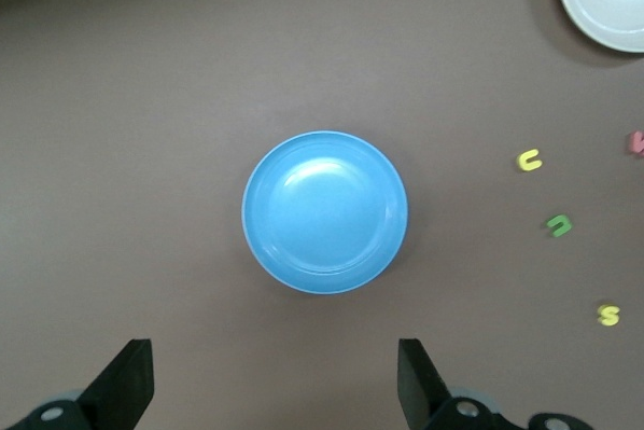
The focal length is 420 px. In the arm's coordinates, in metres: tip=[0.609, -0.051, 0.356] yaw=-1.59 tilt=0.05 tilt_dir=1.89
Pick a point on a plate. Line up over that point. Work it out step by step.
Plate: pixel (324, 204)
Where the gripper would land: (307, 210)
Error right in the picture ≈ 0.021 m
Error up in the picture ≈ 0.007 m
Picture right, in the arm's axes = (cos(yaw), sin(yaw)) = (cos(-1.59), sin(-1.59)) = (-0.019, -1.000)
Picture up, in the arm's axes = (-sin(yaw), cos(yaw)) = (1.000, -0.019)
Move = error right × picture right + error up × picture up = 0.021 × (-0.019, -1.000) + 0.007 × (1.000, -0.019) = (0.007, -0.021) m
Target = tip + move = (0.609, -0.051) + (0.007, -0.021) = (0.616, -0.072) m
Length of the move = √(0.007² + (-0.021)²) = 0.022 m
Already lined up (within 0.02 m)? 0.022 ≥ 0.02, so no
